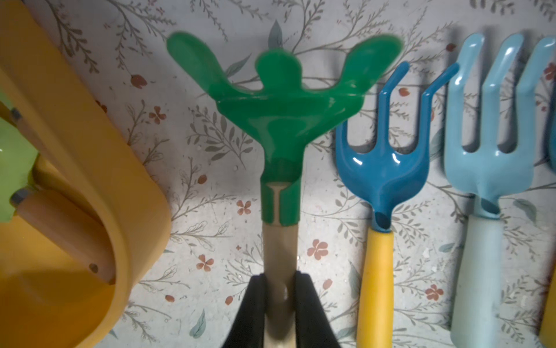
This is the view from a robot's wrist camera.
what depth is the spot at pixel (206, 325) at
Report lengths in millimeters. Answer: 165 mm
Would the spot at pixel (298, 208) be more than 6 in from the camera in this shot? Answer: no
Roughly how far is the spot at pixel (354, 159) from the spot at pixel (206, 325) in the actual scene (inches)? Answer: 6.9 in
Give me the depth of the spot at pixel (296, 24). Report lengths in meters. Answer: 0.142 m
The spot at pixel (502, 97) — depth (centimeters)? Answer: 14.8 cm
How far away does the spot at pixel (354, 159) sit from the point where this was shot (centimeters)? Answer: 14.4 cm
